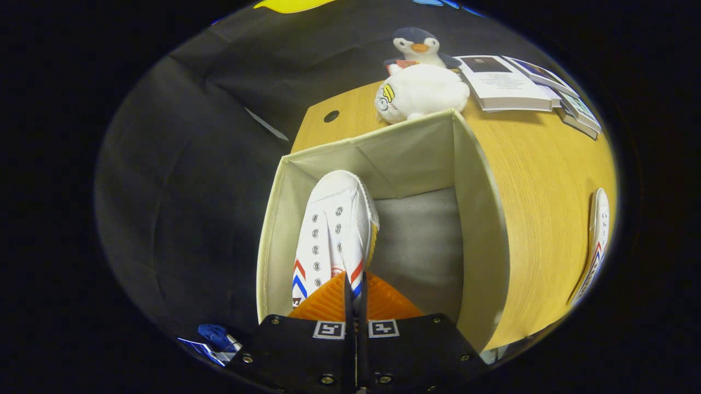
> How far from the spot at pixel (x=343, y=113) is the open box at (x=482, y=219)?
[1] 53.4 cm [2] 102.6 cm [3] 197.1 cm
[1] 53.4 cm
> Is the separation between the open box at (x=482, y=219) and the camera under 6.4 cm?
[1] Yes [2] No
[2] No
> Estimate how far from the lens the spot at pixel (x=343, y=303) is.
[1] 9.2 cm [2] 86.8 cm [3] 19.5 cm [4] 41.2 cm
[1] 9.2 cm
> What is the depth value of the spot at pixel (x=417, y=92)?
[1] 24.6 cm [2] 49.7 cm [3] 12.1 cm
[1] 24.6 cm
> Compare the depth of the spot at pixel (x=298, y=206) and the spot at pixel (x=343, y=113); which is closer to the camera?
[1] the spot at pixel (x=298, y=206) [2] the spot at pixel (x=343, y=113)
[1] the spot at pixel (x=298, y=206)
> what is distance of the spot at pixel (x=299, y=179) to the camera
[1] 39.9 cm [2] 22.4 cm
[2] 22.4 cm
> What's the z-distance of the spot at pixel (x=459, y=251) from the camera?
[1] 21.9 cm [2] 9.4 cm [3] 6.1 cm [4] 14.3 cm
[1] 21.9 cm
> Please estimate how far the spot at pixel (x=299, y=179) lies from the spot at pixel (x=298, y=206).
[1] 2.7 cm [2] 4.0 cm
[2] 4.0 cm
